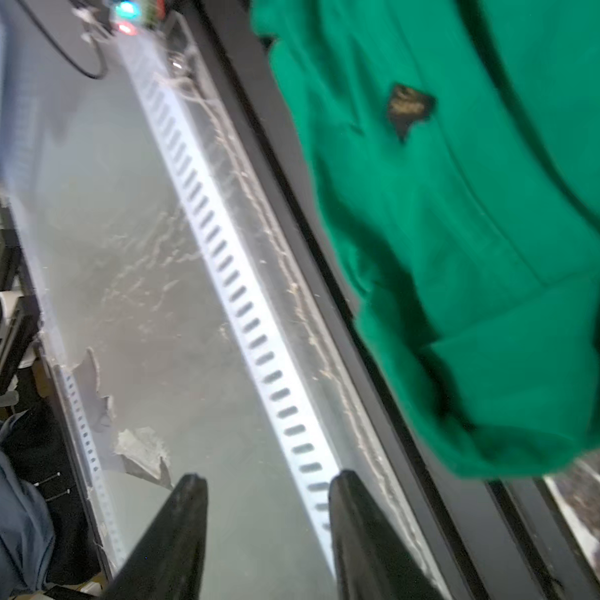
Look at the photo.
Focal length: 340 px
Where does the shirt at pixel 516,259 sit, left or right, with respect to the gripper?
Answer: right
Gripper pointing at the slotted white strip at pixel 257,333 with under 4.8 cm of offset from its axis?
Answer: yep
how far ahead of the gripper tips is the slotted white strip at pixel 257,333 along its axis
Answer: 12.1 cm
How much should the hand move up or down, in its own frame, to line up with the shirt at pixel 516,259?
Answer: 5.3 cm up
How far must you still advance to be level with the shirt at pixel 516,259?
Answer: 3.1 cm
